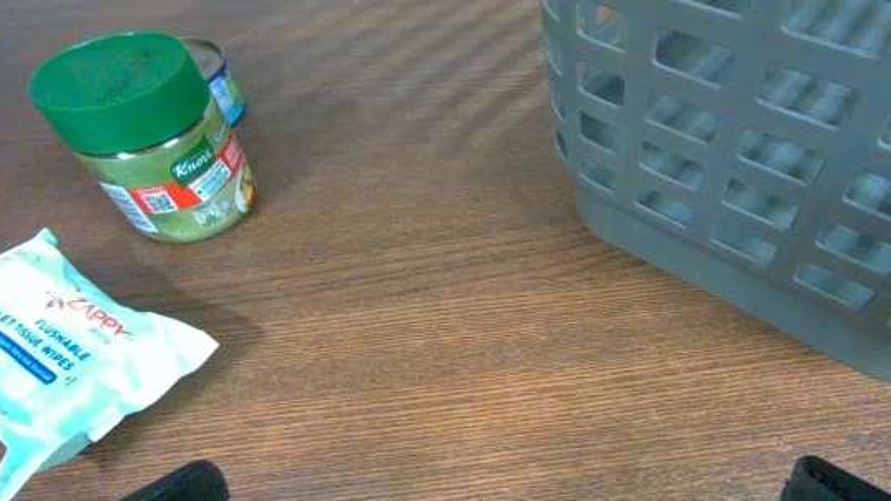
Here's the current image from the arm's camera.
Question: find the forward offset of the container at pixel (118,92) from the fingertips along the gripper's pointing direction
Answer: 0.175 m.

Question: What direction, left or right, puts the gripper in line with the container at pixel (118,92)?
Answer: Left.

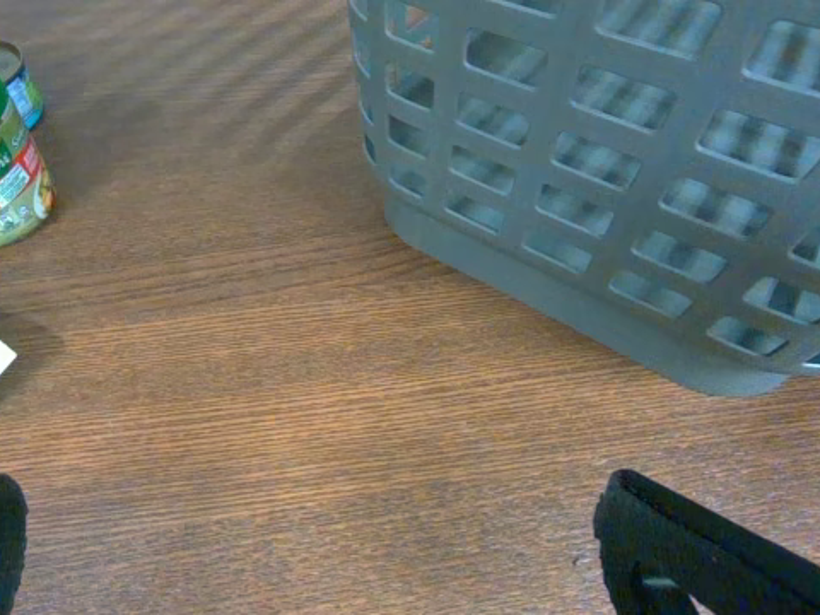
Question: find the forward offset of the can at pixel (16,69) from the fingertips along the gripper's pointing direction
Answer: 0.290 m.

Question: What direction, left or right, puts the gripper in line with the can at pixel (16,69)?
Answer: Left.

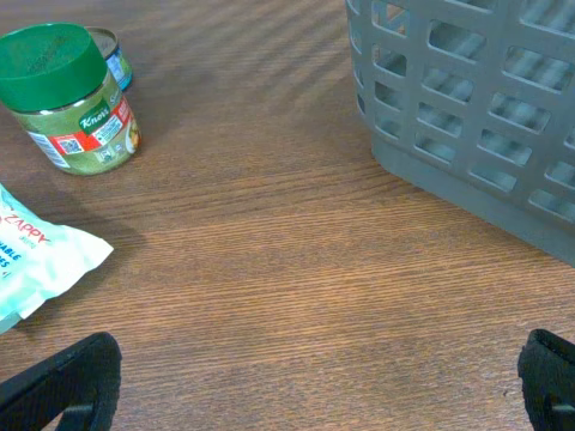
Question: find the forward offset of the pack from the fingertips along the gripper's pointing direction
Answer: 0.108 m.

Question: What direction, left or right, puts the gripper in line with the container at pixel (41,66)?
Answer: Left.

